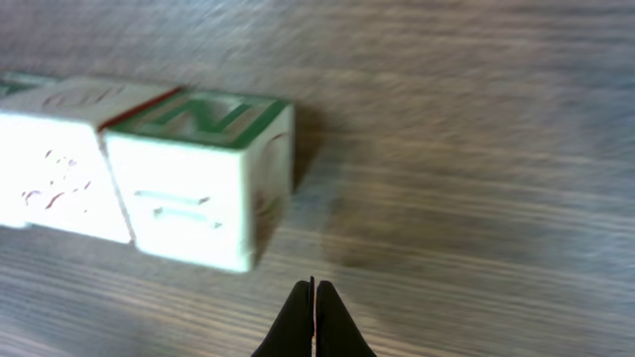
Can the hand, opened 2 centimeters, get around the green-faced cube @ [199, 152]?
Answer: no
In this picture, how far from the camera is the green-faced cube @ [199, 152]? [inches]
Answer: The depth is 2.2 inches.
